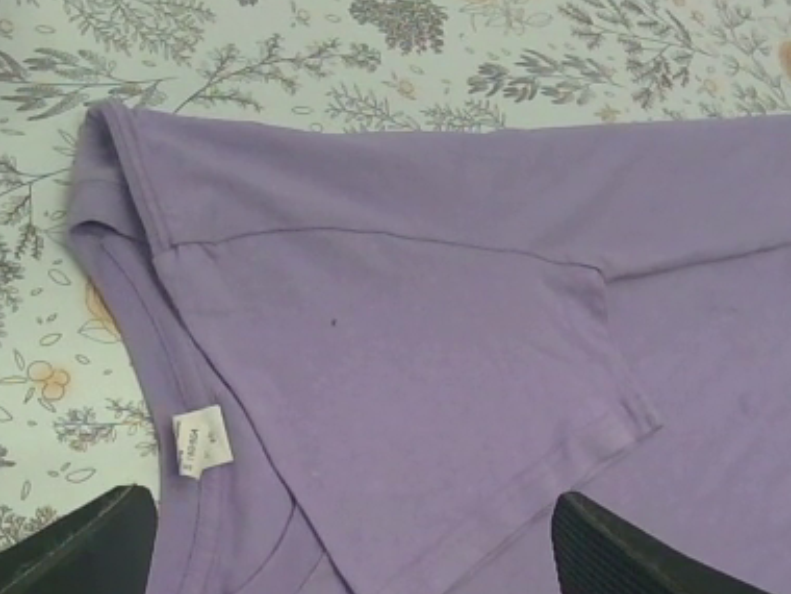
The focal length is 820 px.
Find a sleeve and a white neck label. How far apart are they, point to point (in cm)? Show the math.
Sleeve: pixel (423, 390), depth: about 38.3 cm
White neck label: pixel (198, 447), depth: about 33.4 cm
Difference across the image: about 9.9 cm
Depth difference = 38.3 - 33.4 = 4.9 cm
Distance = sqrt(difference across the image^2 + depth difference^2) = sqrt(9.9^2 + 4.9^2) = 11.0 cm
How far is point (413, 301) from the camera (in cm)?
39.4
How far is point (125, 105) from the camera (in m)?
0.372
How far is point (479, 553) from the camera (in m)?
0.370
